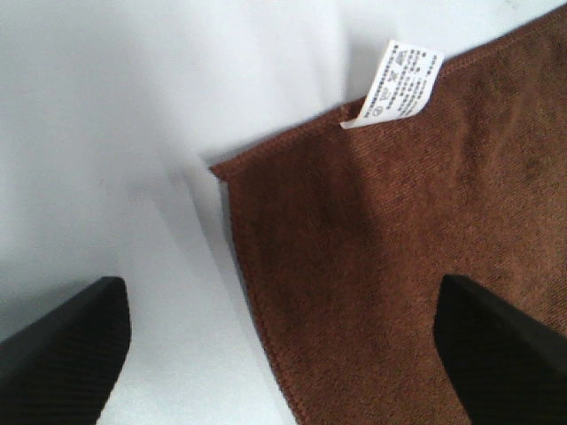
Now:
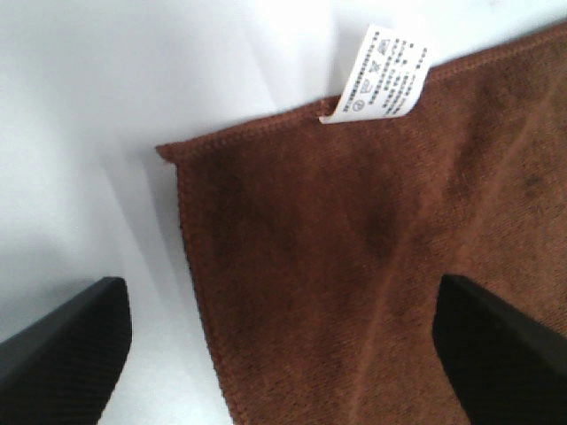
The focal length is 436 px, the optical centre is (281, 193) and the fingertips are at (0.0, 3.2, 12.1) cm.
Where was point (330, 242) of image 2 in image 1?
[359, 236]
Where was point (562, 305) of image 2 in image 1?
[563, 273]
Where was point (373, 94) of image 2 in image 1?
[390, 100]
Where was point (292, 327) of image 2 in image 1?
[333, 318]
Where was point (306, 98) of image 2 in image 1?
[326, 106]
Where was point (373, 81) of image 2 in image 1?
[391, 88]
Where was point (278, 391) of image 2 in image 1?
[327, 379]
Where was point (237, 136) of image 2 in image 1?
[272, 149]
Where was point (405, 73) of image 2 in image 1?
[418, 79]
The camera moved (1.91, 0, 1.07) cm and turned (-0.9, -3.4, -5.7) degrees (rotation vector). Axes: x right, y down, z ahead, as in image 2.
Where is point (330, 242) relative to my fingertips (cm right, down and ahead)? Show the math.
Match in image 1: (359, 236)
Lens distortion: small
With the camera's turn undone = (359, 236) rotated by (0.9, 3.4, 5.7) degrees = (381, 238)
Parallax in x = 381 - 330 = 51 px
Pixels from centre = 381 - 281 = 100 px
Depth = (focal length · move right - pixels from centre · move ahead) / parallax = (436 · 1.91 - 100 · 1.07) / 51 = (832.76 - 107) / 51 = 725.76 / 51 = 14.2 cm
Right of the camera = (x - centre x) · depth / focal length = (330 - 281) · 14.2 / 436 = 1.6 cm
Down from the camera = (y - centre y) · depth / focal length = (242 - 193) · 14.2 / 436 = 1.6 cm
Offset = (right, down, depth) - fingertips = (1.6, 1.6, 14.2) - (0.0, 3.2, 12.1) = (1.6, -1.6, 2.1) cm
Between the fingers? no
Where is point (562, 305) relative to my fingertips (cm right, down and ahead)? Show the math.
Match in image 1: (563, 273)
Lens distortion: small
With the camera's turn undone = (563, 273) rotated by (0.9, 3.4, 5.7) degrees = (591, 299)
Parallax in x = 591 - 562 = 29 px
Pixels from centre = 591 - 281 = 310 px
Depth = (focal length · move right - pixels from centre · move ahead) / parallax = (436 · 1.91 - 310 · 1.07) / 29 = (832.76 - 331.7) / 29 = 501.06 / 29 = 17.3 cm
Right of the camera ≈ 11.0 cm
Down from the camera ≈ 4.4 cm
Offset = (right, down, depth) - fingertips = (11.0, 4.4, 17.3) - (0.0, 3.2, 12.1) = (11.0, 1.2, 5.2) cm
Between the fingers? no
